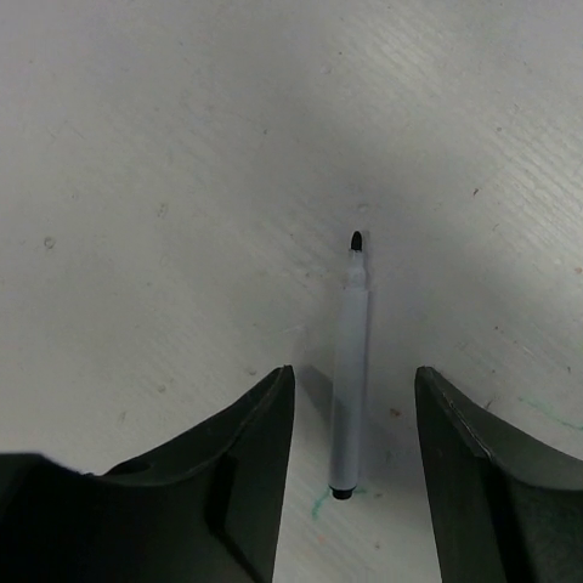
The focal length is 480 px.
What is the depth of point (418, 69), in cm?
13.4
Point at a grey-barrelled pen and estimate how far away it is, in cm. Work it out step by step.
Pixel: (350, 364)
Endpoints: (334, 364), (368, 366)
Apparent size = √((368 − 334)² + (366 − 364)²) = 34 px
Actual size ≈ 1.1 cm
Distance = focal length × actual size / apparent size = 480 × 1.1 / 34 = 15.5 cm
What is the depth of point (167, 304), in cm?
16.4
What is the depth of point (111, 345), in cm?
17.2
